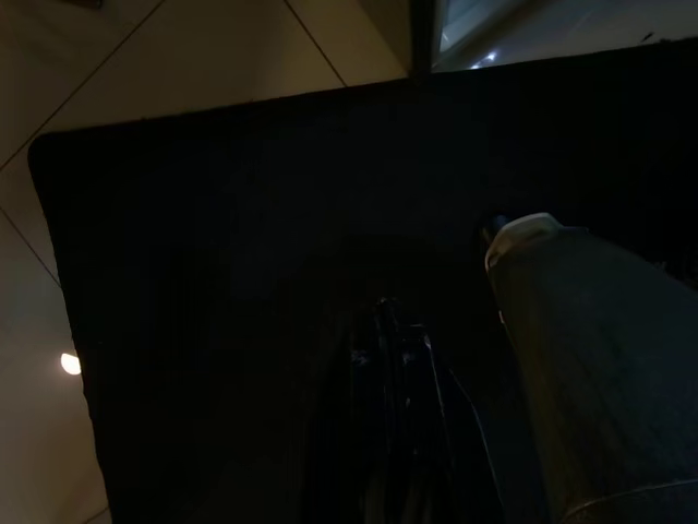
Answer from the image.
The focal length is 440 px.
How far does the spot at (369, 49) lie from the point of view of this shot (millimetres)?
Roughly 617 mm.

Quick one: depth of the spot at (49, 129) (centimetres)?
Roughly 74.7 cm.

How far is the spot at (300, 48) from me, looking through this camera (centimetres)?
Roughly 63.4 cm.

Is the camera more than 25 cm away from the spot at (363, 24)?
Yes.

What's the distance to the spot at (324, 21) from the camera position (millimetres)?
Roughly 623 mm.

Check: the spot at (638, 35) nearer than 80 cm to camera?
Yes.

